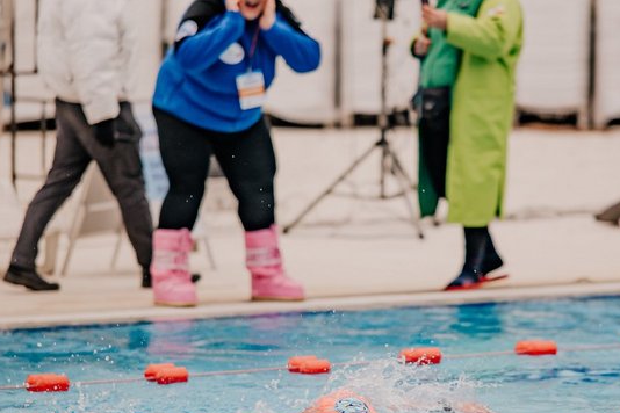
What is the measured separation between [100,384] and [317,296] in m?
3.25

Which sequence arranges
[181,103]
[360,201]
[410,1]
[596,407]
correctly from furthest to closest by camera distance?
1. [410,1]
2. [360,201]
3. [181,103]
4. [596,407]

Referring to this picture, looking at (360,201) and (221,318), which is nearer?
(221,318)

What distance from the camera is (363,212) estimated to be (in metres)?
21.5

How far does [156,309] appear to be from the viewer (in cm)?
1400

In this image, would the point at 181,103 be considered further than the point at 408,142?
No

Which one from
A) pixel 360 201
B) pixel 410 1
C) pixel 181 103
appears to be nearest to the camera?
pixel 181 103

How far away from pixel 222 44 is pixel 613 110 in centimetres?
2134

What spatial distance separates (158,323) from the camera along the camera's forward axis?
1372cm

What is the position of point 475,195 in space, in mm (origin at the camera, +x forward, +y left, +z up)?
(14697, -841, 56)

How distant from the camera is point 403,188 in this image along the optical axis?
737 inches

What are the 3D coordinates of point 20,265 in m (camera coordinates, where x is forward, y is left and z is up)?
(14.57, 1.45, -0.29)

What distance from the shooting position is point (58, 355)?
12.6m

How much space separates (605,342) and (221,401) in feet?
9.36

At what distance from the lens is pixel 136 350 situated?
41.9ft

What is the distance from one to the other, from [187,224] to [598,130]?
816 inches

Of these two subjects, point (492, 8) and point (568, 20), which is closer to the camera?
point (492, 8)

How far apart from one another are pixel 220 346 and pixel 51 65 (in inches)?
80.2

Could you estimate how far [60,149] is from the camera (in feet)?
47.8

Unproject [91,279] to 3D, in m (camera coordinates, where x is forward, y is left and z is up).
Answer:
(15.76, 1.19, -0.39)

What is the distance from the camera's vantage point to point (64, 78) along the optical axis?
1427 cm

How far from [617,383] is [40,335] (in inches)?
112

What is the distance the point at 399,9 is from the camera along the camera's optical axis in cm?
2974
